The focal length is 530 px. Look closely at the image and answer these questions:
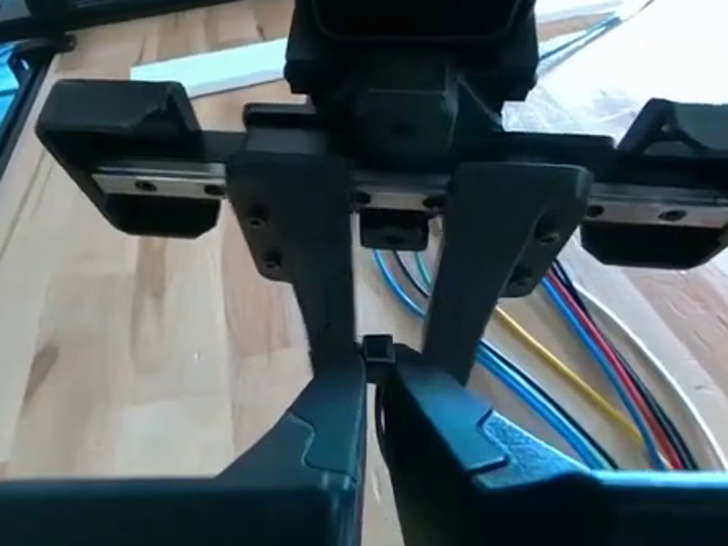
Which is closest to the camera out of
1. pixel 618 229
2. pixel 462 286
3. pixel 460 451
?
pixel 460 451

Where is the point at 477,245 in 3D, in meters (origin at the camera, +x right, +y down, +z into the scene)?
(0.025, -0.006, 0.122)

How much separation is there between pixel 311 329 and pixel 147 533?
0.089 meters

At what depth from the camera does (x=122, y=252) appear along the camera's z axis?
0.893 ft

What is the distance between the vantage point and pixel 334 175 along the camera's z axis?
0.119 metres

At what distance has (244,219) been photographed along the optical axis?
133 millimetres

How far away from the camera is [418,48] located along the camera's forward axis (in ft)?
0.426

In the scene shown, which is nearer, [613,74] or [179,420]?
[179,420]

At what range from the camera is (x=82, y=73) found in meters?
0.435

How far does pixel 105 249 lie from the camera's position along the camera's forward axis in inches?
10.83

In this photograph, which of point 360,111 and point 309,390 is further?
point 360,111

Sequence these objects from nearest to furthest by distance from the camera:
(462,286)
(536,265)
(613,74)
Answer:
(462,286)
(536,265)
(613,74)

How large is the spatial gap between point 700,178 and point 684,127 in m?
0.022

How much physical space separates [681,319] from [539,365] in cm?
6.4

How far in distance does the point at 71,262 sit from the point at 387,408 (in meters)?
0.239

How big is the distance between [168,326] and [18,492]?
0.214 metres

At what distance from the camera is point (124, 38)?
0.481 metres

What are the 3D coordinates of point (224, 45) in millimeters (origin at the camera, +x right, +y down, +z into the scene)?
(-121, -196, 454)

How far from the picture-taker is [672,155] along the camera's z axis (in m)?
0.127

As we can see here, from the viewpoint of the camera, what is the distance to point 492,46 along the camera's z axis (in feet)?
0.422

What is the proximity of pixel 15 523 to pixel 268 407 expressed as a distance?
177 mm

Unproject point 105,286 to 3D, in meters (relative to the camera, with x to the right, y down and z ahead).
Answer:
(-0.128, 0.007, 0.256)

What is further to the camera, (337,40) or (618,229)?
(618,229)
